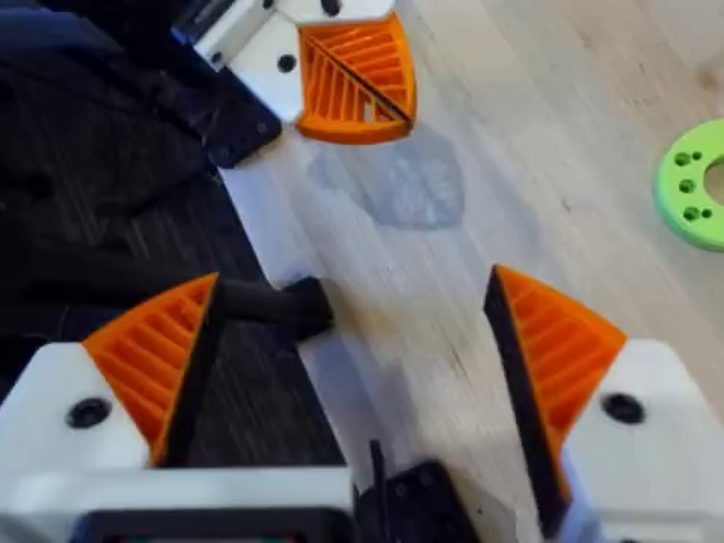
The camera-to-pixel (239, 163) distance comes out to 49 centimetres.
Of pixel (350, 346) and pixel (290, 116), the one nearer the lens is pixel (290, 116).
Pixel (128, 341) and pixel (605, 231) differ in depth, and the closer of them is pixel (128, 341).
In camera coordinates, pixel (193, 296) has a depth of 16 centimetres.
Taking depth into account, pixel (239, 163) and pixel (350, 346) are 19 centimetres apart.
